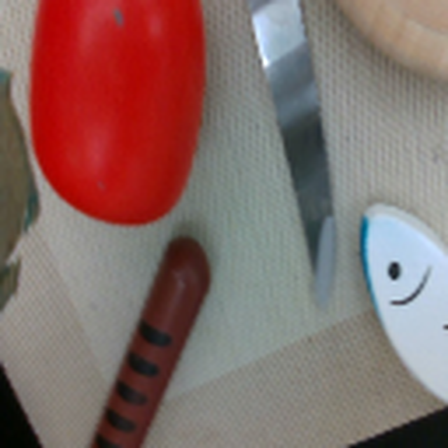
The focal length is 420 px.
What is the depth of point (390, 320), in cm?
15.7
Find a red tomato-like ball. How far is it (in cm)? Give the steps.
Pixel: (117, 85)
Edge pixels: (33, 112), (201, 112)
Apparent size = 201 − 33 = 168 px
True size ≈ 4.6 cm
Depth = focal length × true size / apparent size = 420 × 4.6 / 168 = 11.5 cm
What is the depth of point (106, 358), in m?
0.176
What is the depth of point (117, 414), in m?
0.170
